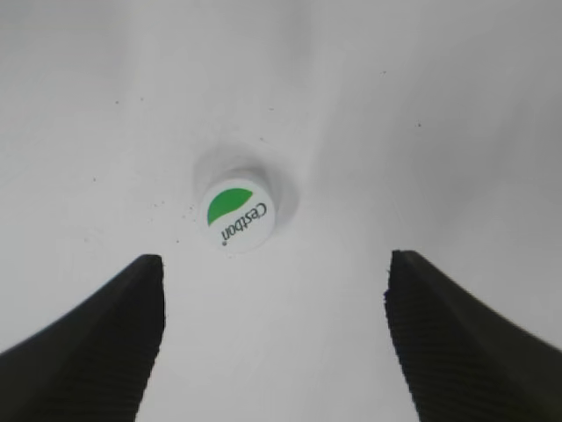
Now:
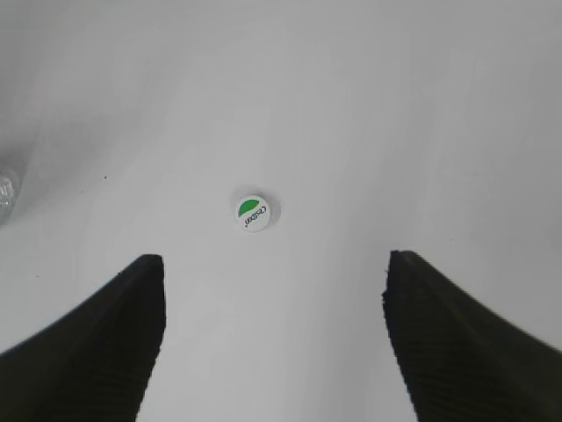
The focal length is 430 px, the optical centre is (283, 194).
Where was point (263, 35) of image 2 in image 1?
out of view
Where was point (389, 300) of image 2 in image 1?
on the gripper
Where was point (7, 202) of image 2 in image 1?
out of view
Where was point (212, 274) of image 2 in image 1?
hidden
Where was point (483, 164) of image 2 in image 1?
out of view
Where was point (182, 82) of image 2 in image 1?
out of view
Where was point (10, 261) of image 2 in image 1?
out of view
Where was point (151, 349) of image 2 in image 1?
on the gripper
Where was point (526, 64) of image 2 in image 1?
out of view
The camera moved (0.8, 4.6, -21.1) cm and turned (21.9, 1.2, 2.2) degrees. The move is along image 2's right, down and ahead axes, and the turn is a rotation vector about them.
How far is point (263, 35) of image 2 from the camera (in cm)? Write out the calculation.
In image 1: out of view, so can't triangulate
Depth by eye: about 37.8 cm
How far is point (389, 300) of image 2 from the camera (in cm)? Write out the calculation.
In image 1: it moves with the camera, so can't triangulate
Depth by eye: about 11.8 cm
